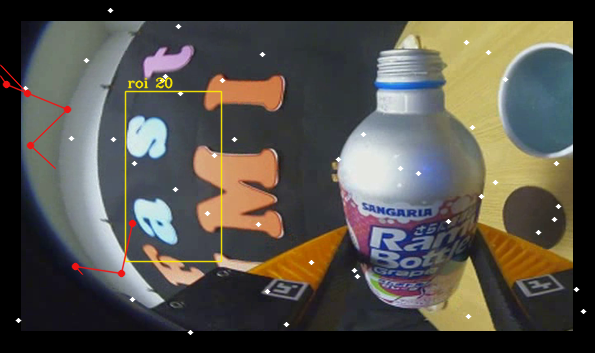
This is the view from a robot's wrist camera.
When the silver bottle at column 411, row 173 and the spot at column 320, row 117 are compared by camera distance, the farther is the spot at column 320, row 117.
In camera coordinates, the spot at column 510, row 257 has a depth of 7.9 centimeters.
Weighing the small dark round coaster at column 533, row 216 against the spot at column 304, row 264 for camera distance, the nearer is the spot at column 304, row 264.
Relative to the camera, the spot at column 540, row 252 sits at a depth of 7.4 centimeters.
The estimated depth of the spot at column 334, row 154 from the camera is 65.4 centimeters.
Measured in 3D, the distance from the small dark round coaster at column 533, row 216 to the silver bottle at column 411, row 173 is 16.5 centimeters.
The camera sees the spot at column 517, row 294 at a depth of 5.5 centimeters.
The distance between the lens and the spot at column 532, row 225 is 15.5 centimeters.
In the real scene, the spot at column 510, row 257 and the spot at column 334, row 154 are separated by 58.4 centimeters, point to point.
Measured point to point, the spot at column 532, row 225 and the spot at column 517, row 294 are 15.7 centimeters apart.
